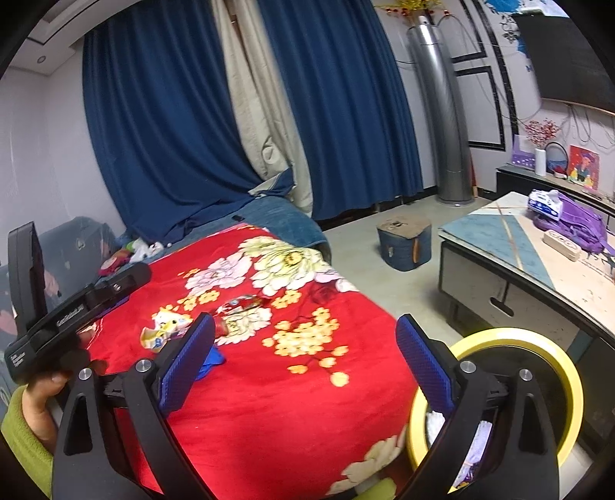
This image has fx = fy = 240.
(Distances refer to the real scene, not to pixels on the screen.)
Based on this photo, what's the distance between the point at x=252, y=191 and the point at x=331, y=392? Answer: About 160.4 centimetres apart.
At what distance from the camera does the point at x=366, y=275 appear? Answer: Its depth is about 137.3 centimetres.
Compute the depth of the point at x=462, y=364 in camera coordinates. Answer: That's 6.5 centimetres.
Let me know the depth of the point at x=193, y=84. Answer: Roughly 127.4 centimetres.
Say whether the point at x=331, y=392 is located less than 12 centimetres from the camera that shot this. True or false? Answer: False.
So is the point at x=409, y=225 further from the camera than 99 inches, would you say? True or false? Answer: False.
